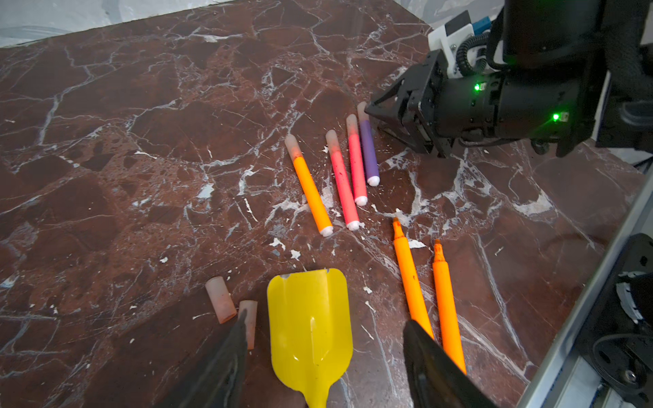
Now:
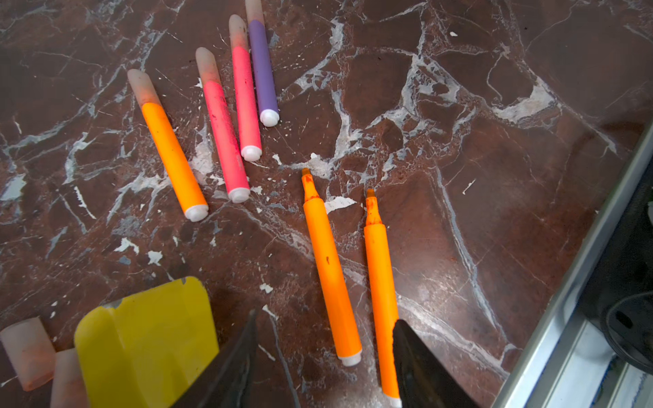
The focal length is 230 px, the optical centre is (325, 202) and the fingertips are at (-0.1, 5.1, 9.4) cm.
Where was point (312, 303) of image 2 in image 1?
[398, 306]
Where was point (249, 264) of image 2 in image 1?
[356, 271]
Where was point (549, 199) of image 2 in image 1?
[552, 270]
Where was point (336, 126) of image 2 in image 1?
[412, 194]
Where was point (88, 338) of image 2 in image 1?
[272, 293]
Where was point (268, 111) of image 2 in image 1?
[375, 177]
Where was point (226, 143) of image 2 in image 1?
[347, 192]
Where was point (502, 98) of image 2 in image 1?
[519, 198]
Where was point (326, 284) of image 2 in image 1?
[411, 294]
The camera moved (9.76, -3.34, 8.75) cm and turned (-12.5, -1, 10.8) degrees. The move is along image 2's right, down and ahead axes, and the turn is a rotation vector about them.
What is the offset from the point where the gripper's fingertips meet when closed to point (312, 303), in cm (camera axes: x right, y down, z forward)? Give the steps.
Same point in image 1: (398, 306)
Lens distortion: small
With the camera's turn undone = (398, 306) rotated by (12.5, 1, -10.8) degrees = (410, 236)
Parallax in x = 410 - 312 = 98 px
Pixels from centre = 410 - 325 = 85 px
Depth = (focal length × move right - pixels from centre × move ahead) / parallax = (230 × 9.76 - 85 × 8.75) / 98 = (2244.8 - 743.75) / 98 = 1501.05 / 98 = 15.3 cm
Right of the camera ≈ -0.9 cm
Down from the camera ≈ 6.3 cm
From the fingertips = (right, down, depth) - fingertips = (-0.9, 6.3, 15.3) - (-0.1, 5.1, 9.4) = (-0.8, 1.2, 5.9) cm
Is that point where the fingertips would close? no
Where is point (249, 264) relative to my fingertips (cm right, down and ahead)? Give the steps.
Same point in image 1: (356, 271)
Lens distortion: small
With the camera's turn undone = (356, 271) rotated by (12.5, 1, -10.8) degrees = (366, 212)
Parallax in x = 366 - 249 = 117 px
Pixels from centre = 366 - 325 = 41 px
Depth = (focal length × move right - pixels from centre × move ahead) / parallax = (230 × 9.76 - 41 × 8.75) / 117 = (2244.8 - 358.75) / 117 = 1886.05 / 117 = 16.1 cm
Right of the camera ≈ -5.4 cm
Down from the camera ≈ 4.0 cm
From the fingertips = (right, down, depth) - fingertips = (-5.4, 4.0, 16.1) - (-0.1, 5.1, 9.4) = (-5.3, -1.1, 6.7) cm
Is that point where the fingertips would close? no
